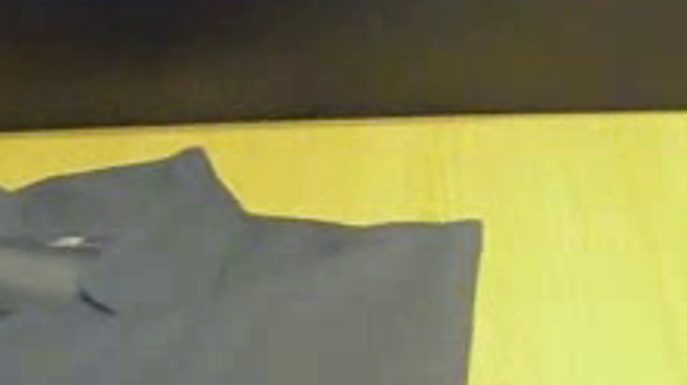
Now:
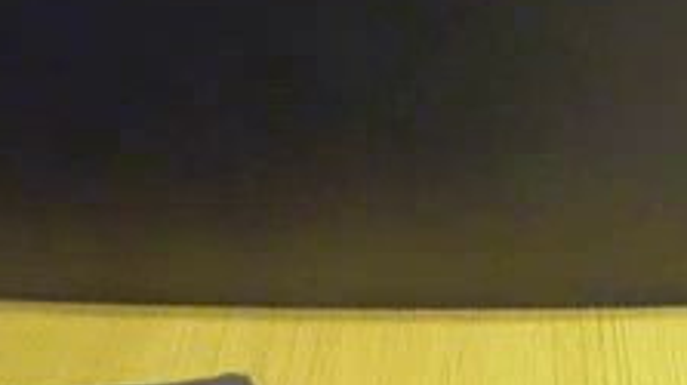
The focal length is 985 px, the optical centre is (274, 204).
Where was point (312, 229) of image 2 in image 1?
[243, 55]
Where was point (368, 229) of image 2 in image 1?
[278, 54]
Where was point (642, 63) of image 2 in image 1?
out of view
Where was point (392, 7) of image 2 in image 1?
out of view
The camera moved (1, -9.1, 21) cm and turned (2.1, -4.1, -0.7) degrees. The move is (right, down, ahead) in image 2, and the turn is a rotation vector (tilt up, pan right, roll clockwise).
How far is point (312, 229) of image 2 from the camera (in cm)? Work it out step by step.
Same point in image 1: (243, 55)
Lens distortion: too large to triangulate
Estimated depth ≈ 38.4 cm
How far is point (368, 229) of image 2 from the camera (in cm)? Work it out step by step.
Same point in image 1: (278, 54)
Lens distortion: too large to triangulate
Estimated depth ≈ 37.9 cm
